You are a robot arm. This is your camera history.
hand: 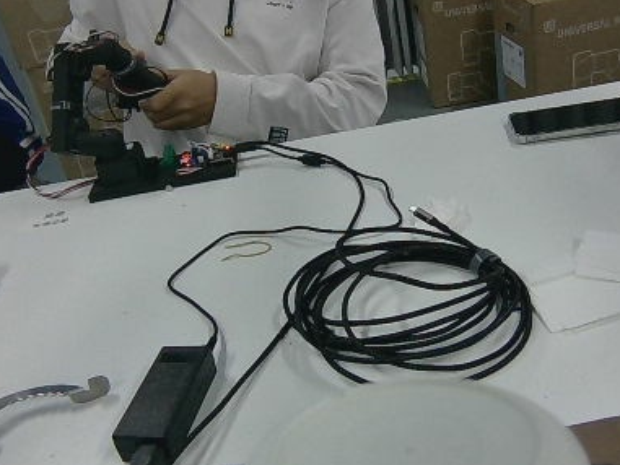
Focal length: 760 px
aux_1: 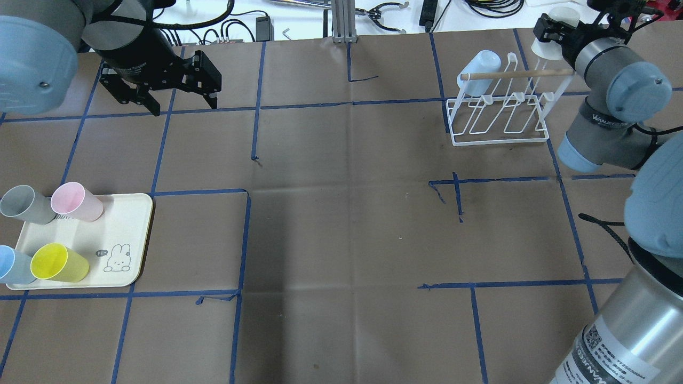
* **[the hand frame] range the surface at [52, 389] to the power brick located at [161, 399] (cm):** 12.3
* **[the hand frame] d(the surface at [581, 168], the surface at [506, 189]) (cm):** 9.4
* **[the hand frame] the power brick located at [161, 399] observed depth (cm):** 61.0
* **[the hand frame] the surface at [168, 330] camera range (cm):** 74.0
